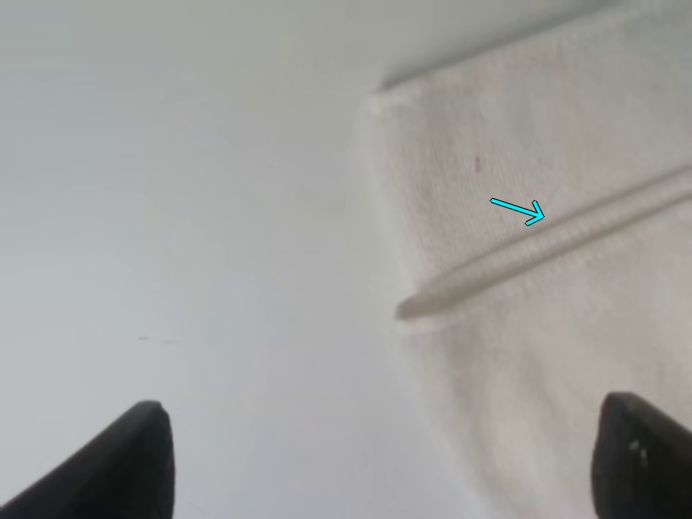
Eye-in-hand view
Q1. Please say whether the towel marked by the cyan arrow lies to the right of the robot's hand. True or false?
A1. True

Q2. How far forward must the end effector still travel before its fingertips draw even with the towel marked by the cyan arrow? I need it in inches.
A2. 4.1

